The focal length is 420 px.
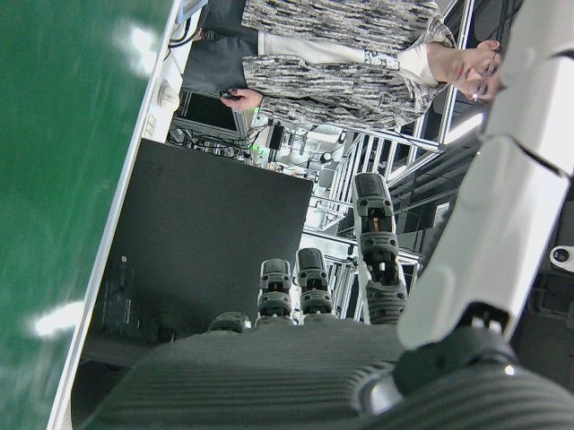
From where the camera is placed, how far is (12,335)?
6.83 inches

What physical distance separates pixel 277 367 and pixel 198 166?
1.669 feet

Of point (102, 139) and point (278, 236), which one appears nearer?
point (102, 139)

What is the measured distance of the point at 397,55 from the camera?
4.183ft

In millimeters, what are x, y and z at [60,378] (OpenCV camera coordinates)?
(-130, 92, 237)

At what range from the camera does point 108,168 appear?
23.8 centimetres

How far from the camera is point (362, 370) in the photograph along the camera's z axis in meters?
0.088

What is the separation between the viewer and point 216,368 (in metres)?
0.090

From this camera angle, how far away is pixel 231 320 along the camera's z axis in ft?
0.592

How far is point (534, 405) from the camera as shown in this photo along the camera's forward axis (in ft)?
0.228

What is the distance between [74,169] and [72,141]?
15 millimetres

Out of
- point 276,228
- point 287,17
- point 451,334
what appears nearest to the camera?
point 451,334

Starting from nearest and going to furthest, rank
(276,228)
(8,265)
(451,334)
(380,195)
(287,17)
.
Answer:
1. (451,334)
2. (8,265)
3. (380,195)
4. (276,228)
5. (287,17)

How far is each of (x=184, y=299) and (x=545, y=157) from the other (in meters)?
0.580

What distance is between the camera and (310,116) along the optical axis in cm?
139.9

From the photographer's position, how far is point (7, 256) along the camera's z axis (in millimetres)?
157

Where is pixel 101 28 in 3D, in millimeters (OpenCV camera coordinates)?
(-85, -87, 190)

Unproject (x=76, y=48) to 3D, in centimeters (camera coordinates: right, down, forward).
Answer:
(-8.8, -7.0, 17.2)

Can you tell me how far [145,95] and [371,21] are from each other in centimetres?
114.7

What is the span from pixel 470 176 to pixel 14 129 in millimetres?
146

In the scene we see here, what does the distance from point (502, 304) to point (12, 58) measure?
0.513 ft

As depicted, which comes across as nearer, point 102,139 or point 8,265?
point 8,265

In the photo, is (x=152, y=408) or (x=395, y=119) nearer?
(x=152, y=408)
